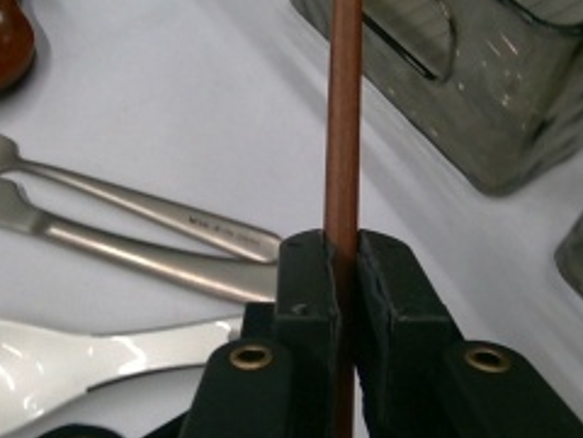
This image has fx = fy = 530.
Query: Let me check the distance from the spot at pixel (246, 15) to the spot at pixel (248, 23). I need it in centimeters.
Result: 0.6
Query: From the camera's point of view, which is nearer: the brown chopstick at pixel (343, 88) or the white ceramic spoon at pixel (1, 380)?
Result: brown chopstick
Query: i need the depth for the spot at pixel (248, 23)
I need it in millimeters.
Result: 262
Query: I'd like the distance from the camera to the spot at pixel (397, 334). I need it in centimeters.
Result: 7.2
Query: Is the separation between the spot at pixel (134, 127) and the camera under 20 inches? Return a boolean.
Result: true
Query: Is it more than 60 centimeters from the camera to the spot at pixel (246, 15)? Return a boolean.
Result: false
